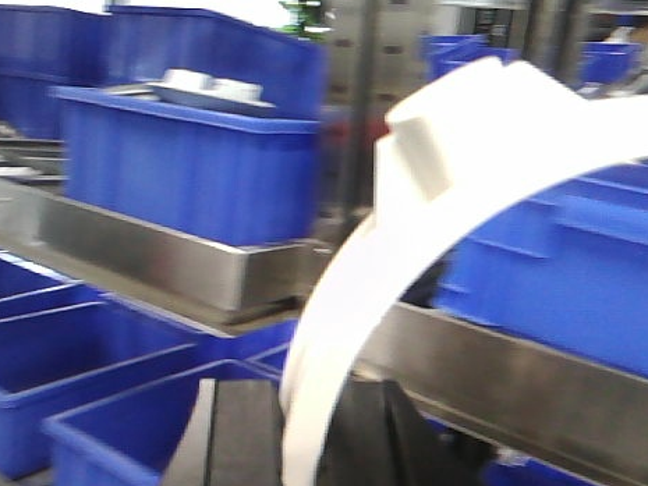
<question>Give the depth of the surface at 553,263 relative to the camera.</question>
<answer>0.650 m</answer>
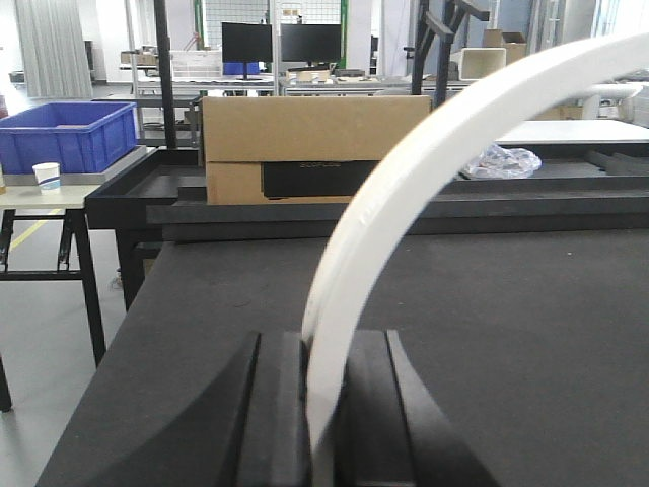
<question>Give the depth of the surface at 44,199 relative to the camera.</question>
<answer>1.394 m</answer>
